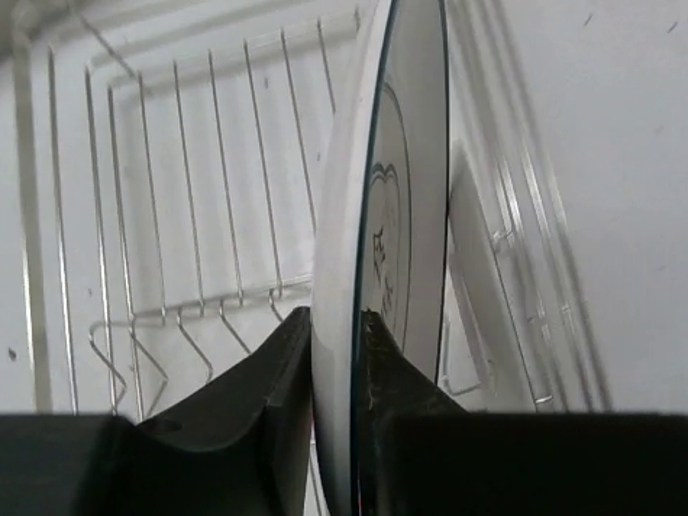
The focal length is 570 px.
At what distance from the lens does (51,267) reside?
0.47 m

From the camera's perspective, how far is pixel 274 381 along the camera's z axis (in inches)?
3.74

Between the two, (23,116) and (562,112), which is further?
(23,116)

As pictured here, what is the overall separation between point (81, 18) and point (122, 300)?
0.26 m

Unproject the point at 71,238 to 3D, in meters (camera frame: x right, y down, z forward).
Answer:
(-0.226, -0.016, 0.475)

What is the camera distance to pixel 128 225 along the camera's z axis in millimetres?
466

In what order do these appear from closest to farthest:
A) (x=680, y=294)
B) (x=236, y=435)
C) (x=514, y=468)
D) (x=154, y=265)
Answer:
(x=514, y=468), (x=236, y=435), (x=680, y=294), (x=154, y=265)

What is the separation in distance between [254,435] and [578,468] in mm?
46

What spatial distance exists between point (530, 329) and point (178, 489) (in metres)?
0.36

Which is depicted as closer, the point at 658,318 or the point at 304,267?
the point at 658,318

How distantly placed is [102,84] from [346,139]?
447 mm

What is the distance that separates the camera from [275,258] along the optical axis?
430 mm

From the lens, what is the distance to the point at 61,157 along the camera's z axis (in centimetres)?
49.1

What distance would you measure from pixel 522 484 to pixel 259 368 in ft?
0.24

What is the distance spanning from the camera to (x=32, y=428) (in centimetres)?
3.4

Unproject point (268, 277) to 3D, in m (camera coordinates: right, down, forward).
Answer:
(-0.057, 0.015, 0.431)

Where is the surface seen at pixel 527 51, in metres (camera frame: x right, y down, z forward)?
(0.137, -0.154, 0.419)

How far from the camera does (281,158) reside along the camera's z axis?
447mm

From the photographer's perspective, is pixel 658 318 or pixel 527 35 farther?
pixel 527 35

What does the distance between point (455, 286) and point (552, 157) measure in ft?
0.38

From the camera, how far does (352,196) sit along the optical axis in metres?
0.12

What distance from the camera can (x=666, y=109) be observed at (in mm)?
390

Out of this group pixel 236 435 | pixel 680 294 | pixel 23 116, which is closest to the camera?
pixel 236 435
